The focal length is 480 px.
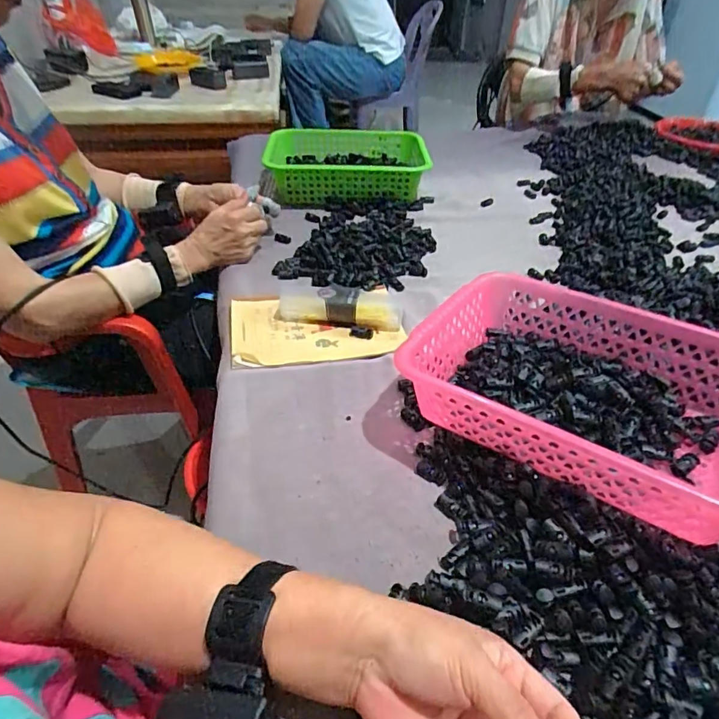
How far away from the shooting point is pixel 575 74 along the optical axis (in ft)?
3.707

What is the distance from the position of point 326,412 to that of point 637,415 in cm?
29.5

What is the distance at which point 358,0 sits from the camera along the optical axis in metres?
2.049

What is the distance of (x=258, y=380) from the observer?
533 mm

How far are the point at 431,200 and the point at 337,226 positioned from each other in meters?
0.233

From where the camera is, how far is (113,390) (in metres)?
0.809

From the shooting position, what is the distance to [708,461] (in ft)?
1.369

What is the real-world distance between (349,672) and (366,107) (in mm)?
2760

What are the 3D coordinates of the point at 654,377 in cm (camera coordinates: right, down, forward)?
(29.8, 1.9, 47.4)

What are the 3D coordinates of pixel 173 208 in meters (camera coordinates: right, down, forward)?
(-0.315, -0.254, 0.849)

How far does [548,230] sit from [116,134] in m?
1.483

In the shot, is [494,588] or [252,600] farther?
[494,588]

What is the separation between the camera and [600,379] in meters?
0.459

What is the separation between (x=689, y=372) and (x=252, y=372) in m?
0.450

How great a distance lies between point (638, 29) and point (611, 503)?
1.418 meters

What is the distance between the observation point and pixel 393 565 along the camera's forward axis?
1.223ft

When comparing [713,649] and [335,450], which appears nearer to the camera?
[713,649]

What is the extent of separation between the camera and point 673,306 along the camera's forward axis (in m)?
0.543

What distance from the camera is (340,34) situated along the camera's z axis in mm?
2325

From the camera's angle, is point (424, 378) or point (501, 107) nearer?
point (424, 378)

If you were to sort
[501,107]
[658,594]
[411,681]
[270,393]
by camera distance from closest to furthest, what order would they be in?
[411,681] → [658,594] → [270,393] → [501,107]

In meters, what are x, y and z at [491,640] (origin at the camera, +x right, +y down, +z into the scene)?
(0.077, 0.165, 0.273)

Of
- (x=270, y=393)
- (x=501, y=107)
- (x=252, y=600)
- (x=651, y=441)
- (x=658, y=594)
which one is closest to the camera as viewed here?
(x=252, y=600)
